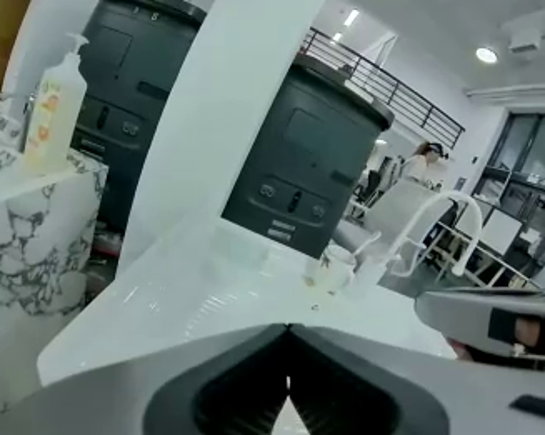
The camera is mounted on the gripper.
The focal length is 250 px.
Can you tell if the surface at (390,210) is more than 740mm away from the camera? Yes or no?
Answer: yes
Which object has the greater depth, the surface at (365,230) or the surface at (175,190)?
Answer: the surface at (365,230)
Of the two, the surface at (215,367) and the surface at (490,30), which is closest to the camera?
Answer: the surface at (215,367)
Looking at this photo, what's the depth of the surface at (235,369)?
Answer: 74mm
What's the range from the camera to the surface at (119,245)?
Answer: 938mm
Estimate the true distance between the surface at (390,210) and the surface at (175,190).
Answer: 1388mm
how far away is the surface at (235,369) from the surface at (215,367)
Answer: 6mm
